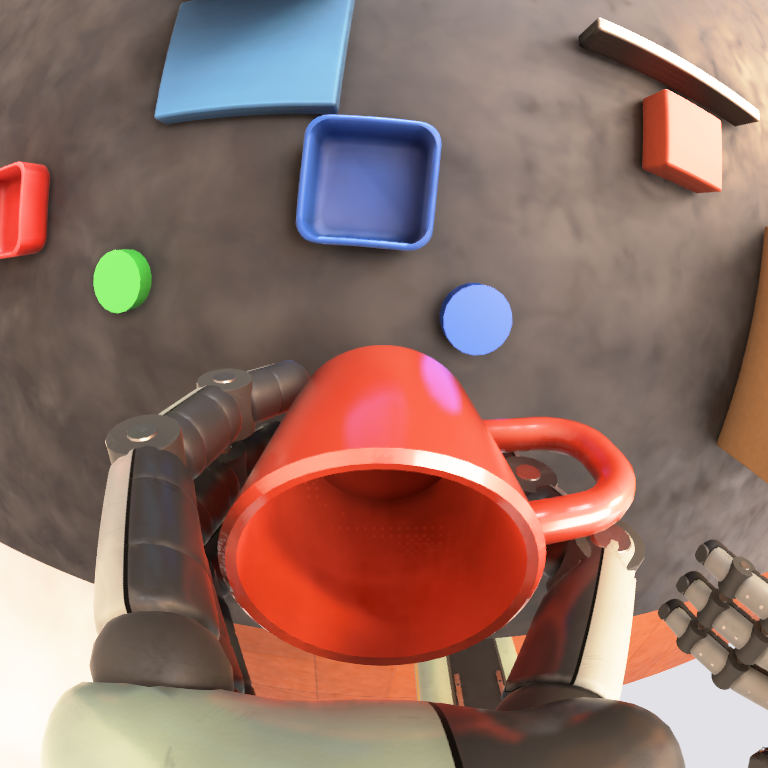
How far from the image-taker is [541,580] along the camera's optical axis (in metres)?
0.27

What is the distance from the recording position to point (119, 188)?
6.65 inches

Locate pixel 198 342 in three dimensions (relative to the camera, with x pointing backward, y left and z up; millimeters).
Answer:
(-201, 104, 23)

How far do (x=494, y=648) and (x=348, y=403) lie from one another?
0.89 meters

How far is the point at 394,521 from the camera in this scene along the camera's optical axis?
0.432 ft

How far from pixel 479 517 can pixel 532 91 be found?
21.0 centimetres

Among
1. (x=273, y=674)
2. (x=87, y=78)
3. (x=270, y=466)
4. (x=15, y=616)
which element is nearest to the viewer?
(x=270, y=466)

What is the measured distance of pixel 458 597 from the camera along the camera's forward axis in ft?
0.30

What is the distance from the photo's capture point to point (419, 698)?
0.62m

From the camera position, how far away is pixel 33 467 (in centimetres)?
23.1

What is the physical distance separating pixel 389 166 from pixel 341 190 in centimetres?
2.7

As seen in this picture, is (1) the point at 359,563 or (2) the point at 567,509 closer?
(2) the point at 567,509

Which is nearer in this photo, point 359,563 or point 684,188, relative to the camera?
point 359,563

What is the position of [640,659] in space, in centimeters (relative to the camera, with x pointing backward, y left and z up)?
(-167.6, -166.2, -178.5)

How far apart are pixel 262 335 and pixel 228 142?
0.354 feet

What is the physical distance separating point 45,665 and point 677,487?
1.07m

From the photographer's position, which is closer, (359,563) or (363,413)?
(363,413)

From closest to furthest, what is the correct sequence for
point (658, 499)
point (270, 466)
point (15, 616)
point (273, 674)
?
1. point (270, 466)
2. point (658, 499)
3. point (15, 616)
4. point (273, 674)

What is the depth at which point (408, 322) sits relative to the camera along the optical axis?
200 mm

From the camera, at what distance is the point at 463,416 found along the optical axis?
0.08m

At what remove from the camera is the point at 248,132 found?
16.4 cm

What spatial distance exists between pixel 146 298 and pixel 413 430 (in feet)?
0.65

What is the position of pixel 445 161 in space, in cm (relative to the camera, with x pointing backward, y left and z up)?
(-17.2, -3.1, 11.2)
